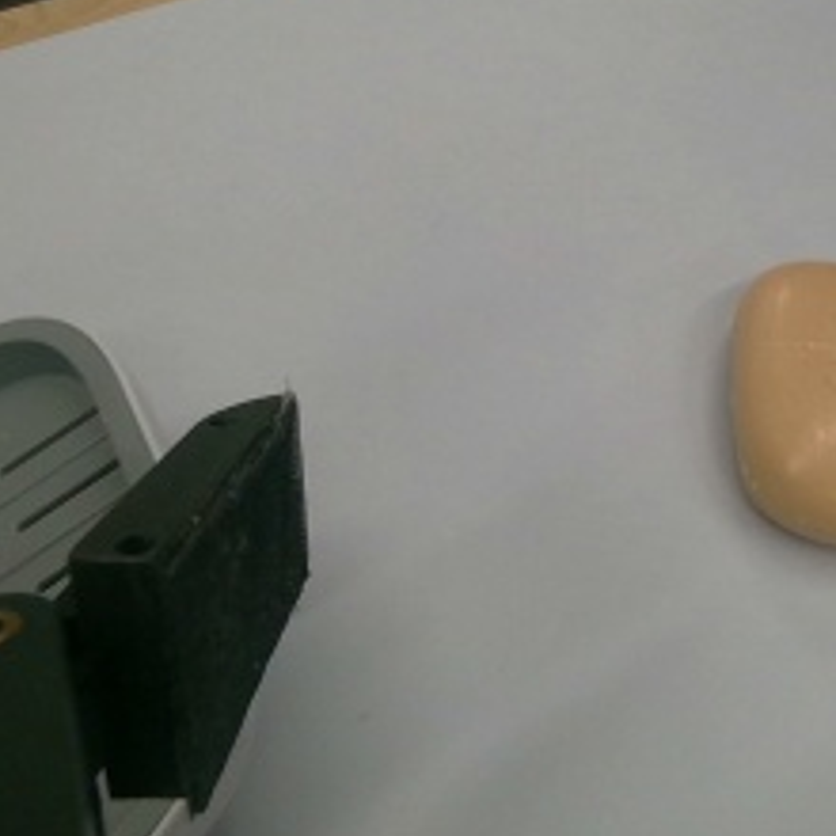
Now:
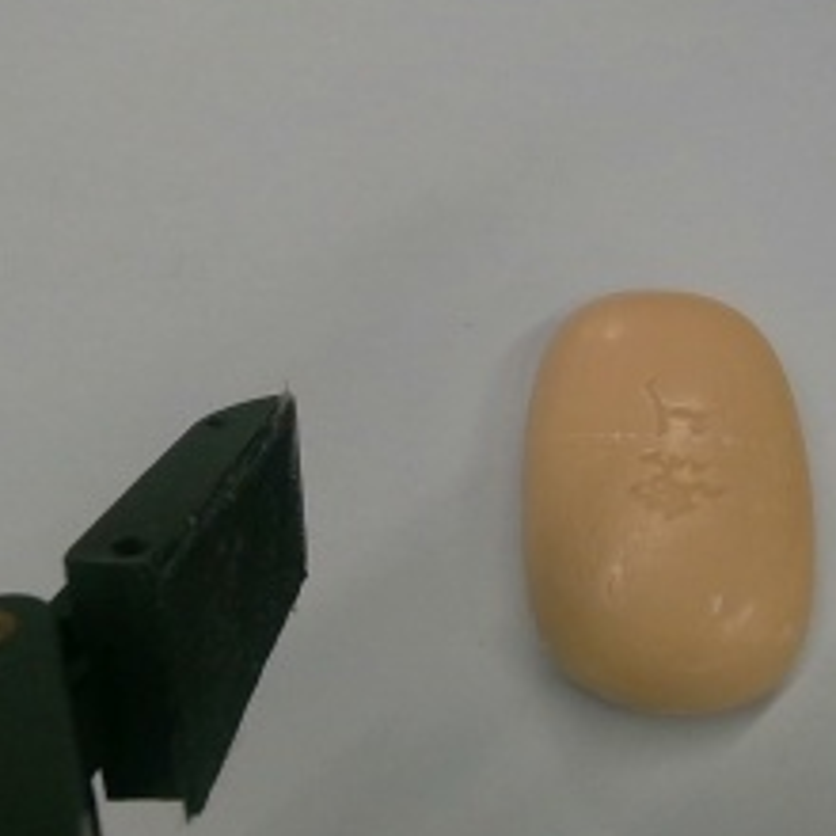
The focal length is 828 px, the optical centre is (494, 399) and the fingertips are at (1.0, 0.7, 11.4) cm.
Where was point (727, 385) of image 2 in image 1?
out of view
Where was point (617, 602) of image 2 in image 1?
[805, 473]
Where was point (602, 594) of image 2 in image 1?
[794, 468]
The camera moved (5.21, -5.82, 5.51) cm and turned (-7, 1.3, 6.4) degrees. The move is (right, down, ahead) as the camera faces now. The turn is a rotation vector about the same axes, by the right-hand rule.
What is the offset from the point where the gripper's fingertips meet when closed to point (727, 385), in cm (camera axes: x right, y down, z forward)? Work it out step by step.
Match in image 1: out of view, so can't triangulate
Estimated depth ≈ 17.0 cm
Right of the camera = (x − centre x) × depth / focal length = (727 − 494) × 17.0 / 828 = 4.8 cm
Down from the camera = (y − centre y) × depth / focal length = (385 − 399) × 17.0 / 828 = -0.3 cm
From the fingertips = (right, down, depth) − fingertips = (4.8, -0.3, 17.0) − (1.0, 0.7, 11.4) = (3.8, -1.0, 5.6) cm
Is that point where the fingertips would close? no
